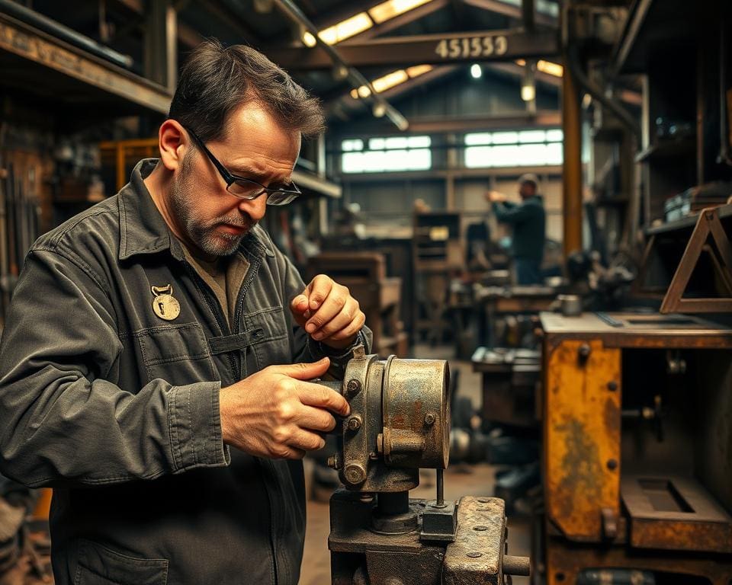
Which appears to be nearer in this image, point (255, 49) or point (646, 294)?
point (255, 49)

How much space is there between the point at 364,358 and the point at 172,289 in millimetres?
375

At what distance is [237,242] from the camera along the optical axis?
132 centimetres

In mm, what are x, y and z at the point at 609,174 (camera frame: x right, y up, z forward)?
(2339, 1131, 6867)

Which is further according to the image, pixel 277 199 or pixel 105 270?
pixel 277 199

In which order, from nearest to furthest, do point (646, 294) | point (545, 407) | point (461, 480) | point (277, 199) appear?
point (277, 199) → point (545, 407) → point (646, 294) → point (461, 480)

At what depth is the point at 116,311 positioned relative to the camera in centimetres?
118

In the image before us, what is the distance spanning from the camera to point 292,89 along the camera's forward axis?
51.1 inches

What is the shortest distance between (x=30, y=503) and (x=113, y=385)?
257 cm

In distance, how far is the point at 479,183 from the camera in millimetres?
14008

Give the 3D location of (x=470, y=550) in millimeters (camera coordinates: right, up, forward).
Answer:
(154, -383, 1062)

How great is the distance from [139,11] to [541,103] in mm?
10101

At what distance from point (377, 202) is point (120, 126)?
8464 mm

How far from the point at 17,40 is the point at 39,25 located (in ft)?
0.91

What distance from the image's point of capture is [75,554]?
1177mm

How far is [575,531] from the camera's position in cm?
198

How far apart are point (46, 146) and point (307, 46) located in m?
2.60

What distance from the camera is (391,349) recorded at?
6129mm

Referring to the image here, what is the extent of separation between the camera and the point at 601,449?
77.7 inches

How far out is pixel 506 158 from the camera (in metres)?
13.9

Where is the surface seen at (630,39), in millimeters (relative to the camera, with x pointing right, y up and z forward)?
(1232, 1179, 3336)

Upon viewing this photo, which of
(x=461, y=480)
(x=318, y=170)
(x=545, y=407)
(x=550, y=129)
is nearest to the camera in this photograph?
(x=545, y=407)

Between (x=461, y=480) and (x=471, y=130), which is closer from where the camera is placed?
(x=461, y=480)
